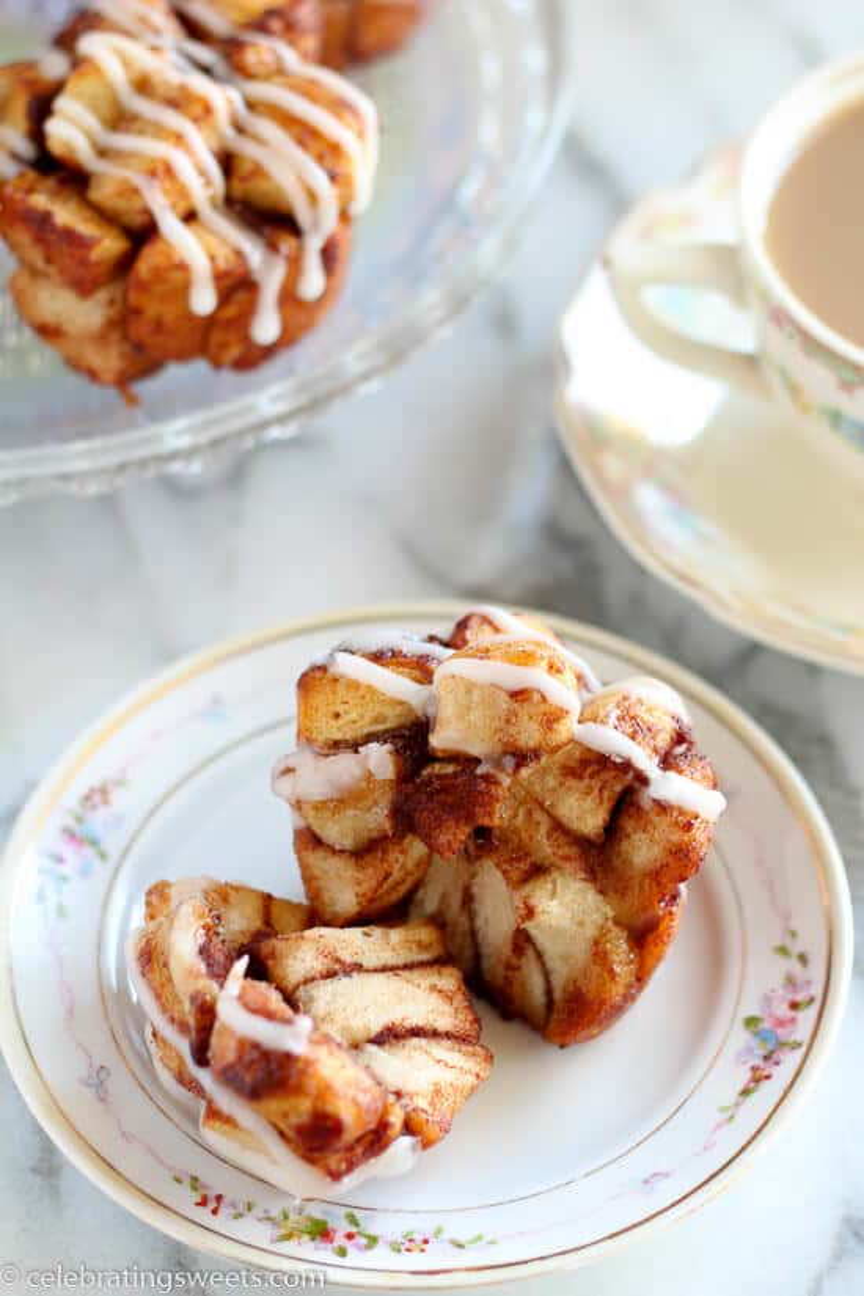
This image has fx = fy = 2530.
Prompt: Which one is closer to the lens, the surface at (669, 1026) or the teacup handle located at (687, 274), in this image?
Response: The surface at (669, 1026), I think.

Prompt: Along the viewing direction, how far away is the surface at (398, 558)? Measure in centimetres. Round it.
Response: I'd estimate 55 cm.

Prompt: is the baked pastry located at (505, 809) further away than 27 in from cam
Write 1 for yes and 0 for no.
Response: 0

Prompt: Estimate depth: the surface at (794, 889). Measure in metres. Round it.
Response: It's 0.46 m away.

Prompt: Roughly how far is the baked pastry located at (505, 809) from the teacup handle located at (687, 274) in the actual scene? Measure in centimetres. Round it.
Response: ~16 cm

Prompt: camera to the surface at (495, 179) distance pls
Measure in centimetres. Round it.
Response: The camera is 58 cm from the surface at (495, 179).

